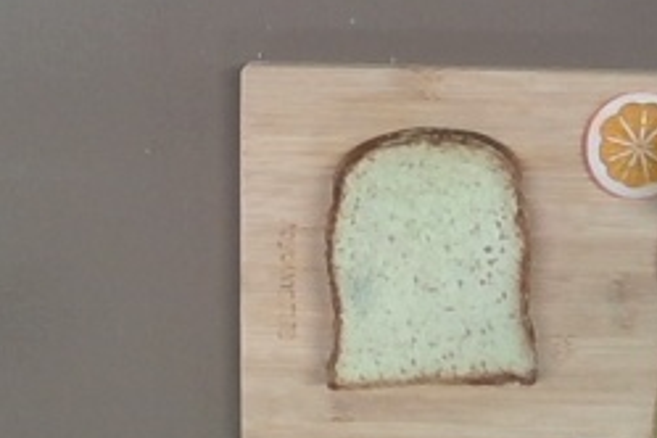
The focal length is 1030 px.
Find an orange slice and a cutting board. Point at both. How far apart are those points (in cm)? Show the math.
Orange slice: at (637, 143), depth ≈ 54.7 cm
Cutting board: at (594, 244), depth ≈ 56.2 cm
Offset across the image ≈ 5.9 cm
Depth offset = 56.2 − 54.7 = 1.5 cm
Distance = √(offset across the image² + depth offset²) = √(5.9² + 1.5²) = 6.1 cm
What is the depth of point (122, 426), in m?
0.604
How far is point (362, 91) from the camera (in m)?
0.553
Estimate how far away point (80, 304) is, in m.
0.592
